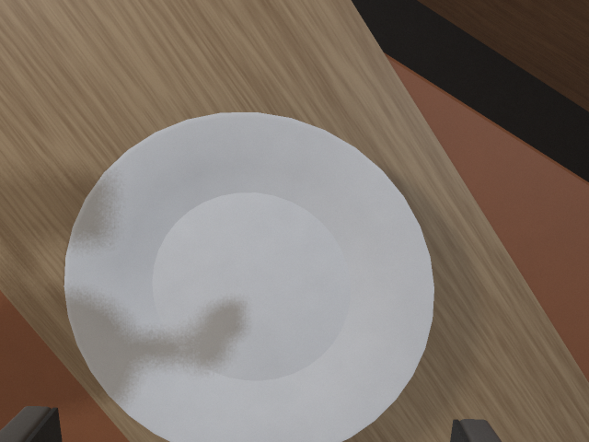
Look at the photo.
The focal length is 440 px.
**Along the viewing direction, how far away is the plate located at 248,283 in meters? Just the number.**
0.306

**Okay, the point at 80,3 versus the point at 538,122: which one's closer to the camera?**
point at 80,3

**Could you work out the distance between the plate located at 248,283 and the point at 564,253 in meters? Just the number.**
0.215

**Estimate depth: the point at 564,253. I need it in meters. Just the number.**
0.296

